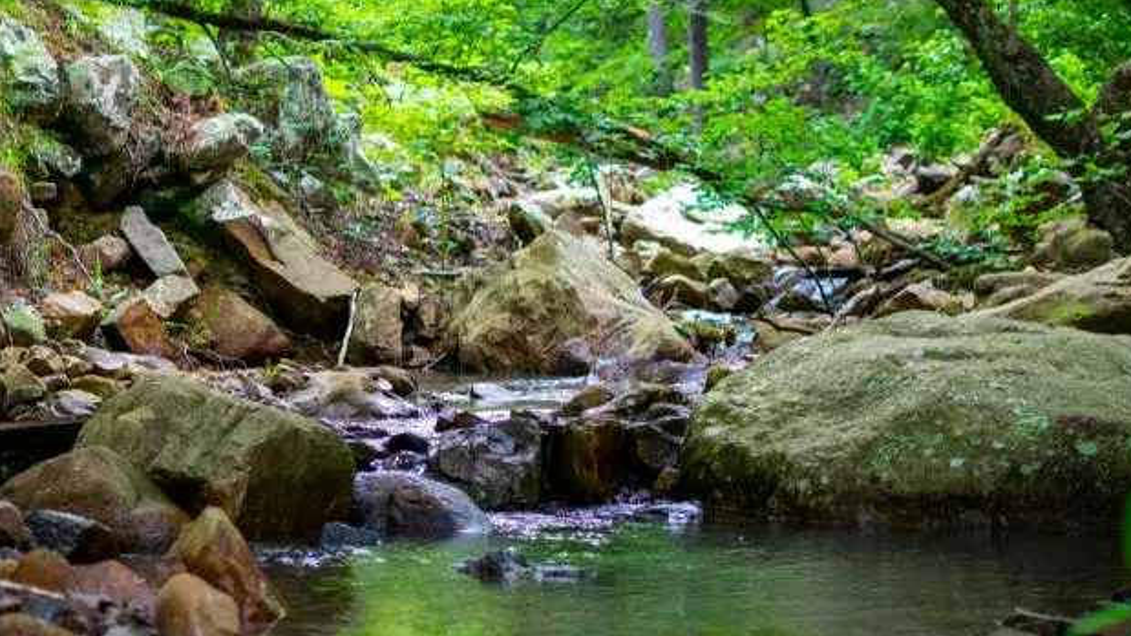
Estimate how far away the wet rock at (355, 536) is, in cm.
585.7
